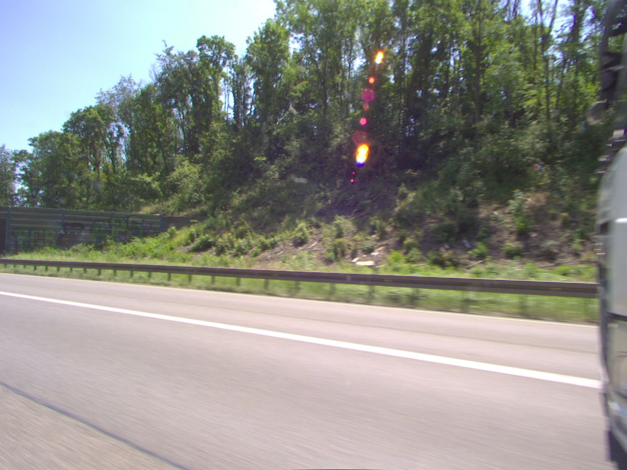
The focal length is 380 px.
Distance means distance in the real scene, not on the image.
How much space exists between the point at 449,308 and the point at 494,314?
1.05m

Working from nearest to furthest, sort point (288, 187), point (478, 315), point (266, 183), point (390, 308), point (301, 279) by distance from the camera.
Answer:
point (478, 315) < point (390, 308) < point (301, 279) < point (288, 187) < point (266, 183)

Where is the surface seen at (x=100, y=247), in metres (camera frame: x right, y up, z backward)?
(-18.76, -1.11, -35.23)

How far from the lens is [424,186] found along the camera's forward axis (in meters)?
30.9

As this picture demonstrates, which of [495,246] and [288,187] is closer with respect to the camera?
[495,246]

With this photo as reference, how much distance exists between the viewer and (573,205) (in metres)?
21.6

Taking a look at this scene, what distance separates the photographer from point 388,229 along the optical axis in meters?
25.4

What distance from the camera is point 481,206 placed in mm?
25351

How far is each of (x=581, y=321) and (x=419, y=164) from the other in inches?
1321

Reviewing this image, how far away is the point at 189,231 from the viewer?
1296 inches

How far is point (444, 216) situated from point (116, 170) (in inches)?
2834

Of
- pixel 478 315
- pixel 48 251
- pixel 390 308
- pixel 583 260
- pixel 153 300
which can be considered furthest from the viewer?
pixel 48 251

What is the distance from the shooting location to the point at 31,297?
1164 cm

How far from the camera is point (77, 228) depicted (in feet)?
118

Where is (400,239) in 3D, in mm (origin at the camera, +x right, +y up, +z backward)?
(5301, -247, -22989)

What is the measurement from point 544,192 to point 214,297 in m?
23.1

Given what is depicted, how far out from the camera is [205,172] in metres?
47.8

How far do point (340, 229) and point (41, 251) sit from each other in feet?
78.2

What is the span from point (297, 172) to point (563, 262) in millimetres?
31148

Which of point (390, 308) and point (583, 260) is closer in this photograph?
point (390, 308)

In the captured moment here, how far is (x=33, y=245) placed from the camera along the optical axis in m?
35.2

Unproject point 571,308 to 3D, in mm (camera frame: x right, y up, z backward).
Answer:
(5897, -1608, -8406)
